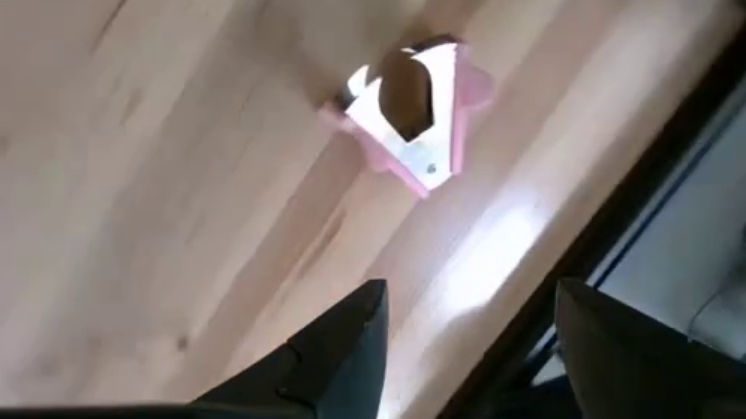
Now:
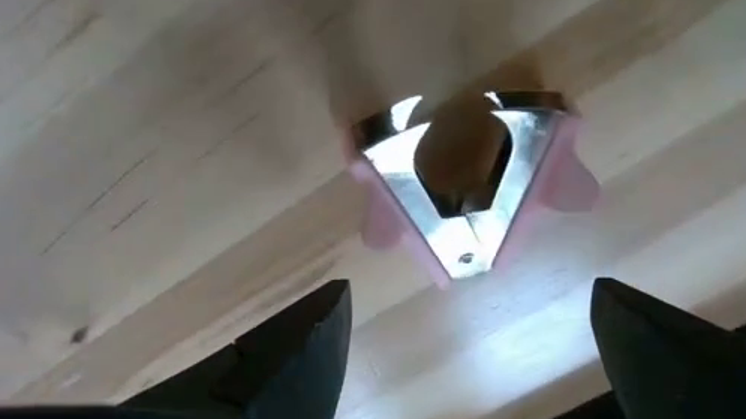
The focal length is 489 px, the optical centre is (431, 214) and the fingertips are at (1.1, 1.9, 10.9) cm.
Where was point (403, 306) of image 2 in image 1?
[403, 228]
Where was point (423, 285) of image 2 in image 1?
[412, 202]
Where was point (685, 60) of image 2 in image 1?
out of view
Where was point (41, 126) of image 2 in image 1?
[125, 184]
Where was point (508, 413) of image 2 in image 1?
[501, 298]
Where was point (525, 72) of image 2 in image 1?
[421, 29]
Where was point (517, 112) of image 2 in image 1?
[427, 50]
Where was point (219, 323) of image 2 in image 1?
[279, 293]
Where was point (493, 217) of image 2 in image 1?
[438, 130]
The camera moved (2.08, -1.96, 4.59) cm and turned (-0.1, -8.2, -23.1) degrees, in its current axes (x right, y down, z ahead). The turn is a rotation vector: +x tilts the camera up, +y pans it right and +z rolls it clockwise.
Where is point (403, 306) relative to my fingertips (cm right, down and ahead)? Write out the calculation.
Same point in image 1: (403, 228)
Lens distortion: small
With the camera's turn undone = (403, 228) rotated by (0.1, 8.2, 23.1) degrees = (468, 229)
Parallax in y = 229 − 306 = -77 px
Pixels from centre = 229 − 214 = 15 px
Depth = (focal length × move down − pixels from centre × move ahead) ÷ parallax = (489 × (-1.96) − 15 × 4.59) ÷ (-77) = (-958.44 − 68.85) ÷ (-77) = -1027.29 ÷ (-77) = 13.3 cm
Right of the camera = (x − centre x) × depth ÷ focal length = (403 − 431) × 13.3 ÷ 489 = -0.8 cm
Down from the camera = (y − centre y) × depth ÷ focal length = (306 − 214) × 13.3 ÷ 489 = 2.5 cm
Offset = (right, down, depth) − fingertips = (-0.8, 2.5, 13.3) − (1.1, 1.9, 10.9) = (-1.9, 0.6, 2.4) cm
Between the fingers? no
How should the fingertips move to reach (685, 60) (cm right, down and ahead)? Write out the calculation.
Same point in image 1: out of view, so can't triangulate
Depth by eye ≈ 10.8 cm
Right of the camera = (x − centre x) × depth ÷ focal length = (685 − 431) × 10.8 ÷ 489 = 5.6 cm
Down from the camera = (y − centre y) × depth ÷ focal length = (60 − 214) × 10.8 ÷ 489 = -3.4 cm
Offset = (right, down, depth) − fingertips = (5.6, -3.4, 10.8) − (1.1, 1.9, 10.9) = (4.5, -5.3, -0.1) cm
Between the fingers? no
